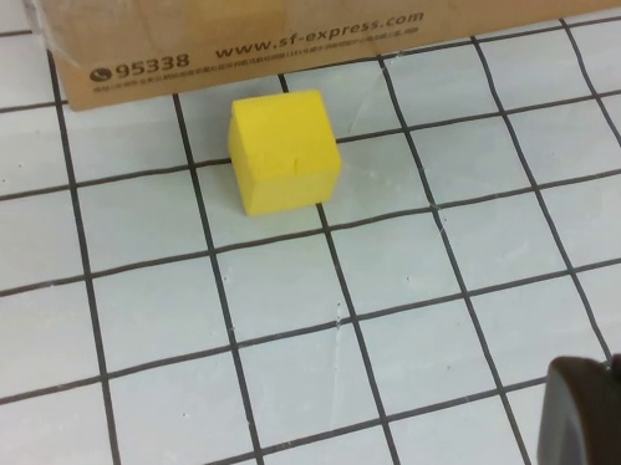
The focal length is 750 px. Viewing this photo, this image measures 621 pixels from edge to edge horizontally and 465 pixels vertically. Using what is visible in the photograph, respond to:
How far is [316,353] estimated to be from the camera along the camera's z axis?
0.994ft

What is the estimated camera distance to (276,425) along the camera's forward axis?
11.38 inches

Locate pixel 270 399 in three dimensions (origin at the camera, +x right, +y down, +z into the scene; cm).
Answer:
(-1.5, 6.5, 29.3)

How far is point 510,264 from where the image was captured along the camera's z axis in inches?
13.06

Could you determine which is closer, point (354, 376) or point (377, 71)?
point (354, 376)

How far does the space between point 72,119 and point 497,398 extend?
218 millimetres

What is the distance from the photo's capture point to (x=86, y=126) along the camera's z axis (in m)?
0.335

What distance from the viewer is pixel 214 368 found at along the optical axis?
29.6cm

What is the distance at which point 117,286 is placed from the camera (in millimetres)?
305

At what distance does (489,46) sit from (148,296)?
214 mm

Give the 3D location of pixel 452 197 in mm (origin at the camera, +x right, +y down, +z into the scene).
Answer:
(65, -16, 343)

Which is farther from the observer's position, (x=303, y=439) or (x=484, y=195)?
(x=484, y=195)

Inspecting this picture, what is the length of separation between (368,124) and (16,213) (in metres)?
0.161

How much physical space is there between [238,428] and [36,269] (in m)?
0.104

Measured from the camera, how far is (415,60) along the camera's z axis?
374 mm

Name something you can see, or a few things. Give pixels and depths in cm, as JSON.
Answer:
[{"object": "yellow cube", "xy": [284, 149], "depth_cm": 29.8}]

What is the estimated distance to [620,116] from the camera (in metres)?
0.375
